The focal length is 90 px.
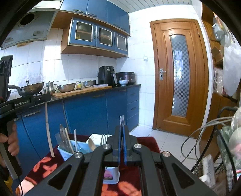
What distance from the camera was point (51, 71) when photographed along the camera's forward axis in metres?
0.861

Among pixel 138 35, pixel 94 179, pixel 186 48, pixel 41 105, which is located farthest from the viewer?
pixel 138 35

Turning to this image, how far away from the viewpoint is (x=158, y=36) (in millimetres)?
1109

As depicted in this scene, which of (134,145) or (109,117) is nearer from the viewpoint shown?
(134,145)

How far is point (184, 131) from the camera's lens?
1228 millimetres

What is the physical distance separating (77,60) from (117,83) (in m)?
0.683

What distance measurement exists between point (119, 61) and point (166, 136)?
1.625 meters

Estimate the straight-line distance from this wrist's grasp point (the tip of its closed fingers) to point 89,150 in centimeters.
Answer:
21.3

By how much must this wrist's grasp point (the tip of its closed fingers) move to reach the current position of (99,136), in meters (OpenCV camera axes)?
(-0.097, 0.109, 0.270)

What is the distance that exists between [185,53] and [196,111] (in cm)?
88.1

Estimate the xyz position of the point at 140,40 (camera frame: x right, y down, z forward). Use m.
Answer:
(0.353, -1.134, 1.317)

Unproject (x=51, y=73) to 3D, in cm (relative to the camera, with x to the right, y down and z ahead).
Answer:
(-86.9, -39.6, 87.3)

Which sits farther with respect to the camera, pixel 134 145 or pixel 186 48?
pixel 186 48

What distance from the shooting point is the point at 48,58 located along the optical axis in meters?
0.780

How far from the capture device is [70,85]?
2.549 ft

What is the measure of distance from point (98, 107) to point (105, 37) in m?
1.007

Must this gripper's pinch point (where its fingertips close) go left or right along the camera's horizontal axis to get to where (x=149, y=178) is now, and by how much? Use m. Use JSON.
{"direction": "right", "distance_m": 0.017}

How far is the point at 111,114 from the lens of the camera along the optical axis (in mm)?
1117

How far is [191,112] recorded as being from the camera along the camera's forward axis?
110.6 centimetres

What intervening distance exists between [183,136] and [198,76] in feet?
3.225

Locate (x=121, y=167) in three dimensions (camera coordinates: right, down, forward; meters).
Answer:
(0.000, 0.255, 0.313)

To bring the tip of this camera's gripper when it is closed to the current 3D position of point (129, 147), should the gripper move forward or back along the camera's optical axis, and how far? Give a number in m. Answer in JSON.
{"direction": "back", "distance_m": 0.051}

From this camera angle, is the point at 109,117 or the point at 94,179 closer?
the point at 94,179

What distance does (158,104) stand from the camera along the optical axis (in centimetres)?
143.4

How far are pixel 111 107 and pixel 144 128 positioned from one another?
2.959 ft

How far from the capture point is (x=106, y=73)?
1.206m

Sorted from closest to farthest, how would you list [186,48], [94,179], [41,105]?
[94,179]
[41,105]
[186,48]
